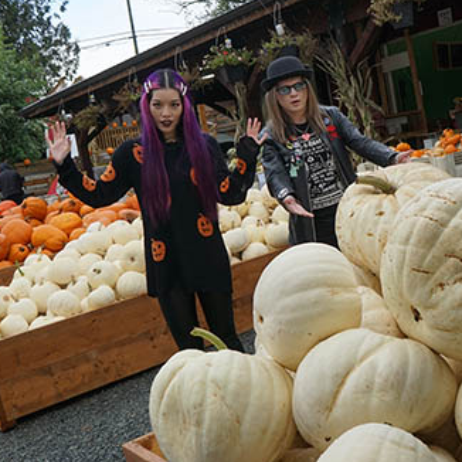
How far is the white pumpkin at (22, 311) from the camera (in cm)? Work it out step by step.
Edges: (9, 306), (38, 314)
Real span ≈ 18.3 cm
Span in pixels = √((38 − 9)² + (314 − 306)²) = 30 px
Focal length ≈ 670 px
Depth = focal length × real span ÷ span in pixels = 670 × 18.3 ÷ 30 = 408.7 cm
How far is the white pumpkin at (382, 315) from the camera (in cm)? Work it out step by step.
Edges: (363, 286), (392, 337)
Real span ≈ 13.8 cm
Span in pixels = √((392 − 363)² + (337 − 286)²) = 59 px
Depth = focal length × real span ÷ span in pixels = 670 × 13.8 ÷ 59 = 156.7 cm
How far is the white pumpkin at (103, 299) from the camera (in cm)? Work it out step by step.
Edges: (85, 302), (115, 292)
Real span ≈ 19.1 cm
Span in pixels = √((115 − 85)² + (302 − 292)²) = 32 px
Depth = focal length × real span ÷ span in pixels = 670 × 19.1 ÷ 32 = 399.9 cm
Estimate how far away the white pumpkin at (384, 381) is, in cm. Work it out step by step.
Edges: (293, 387), (457, 387)
Real span ≈ 32.8 cm
Span in pixels = 457 − 293 = 164 px
Depth = focal length × real span ÷ span in pixels = 670 × 32.8 ÷ 164 = 134.0 cm
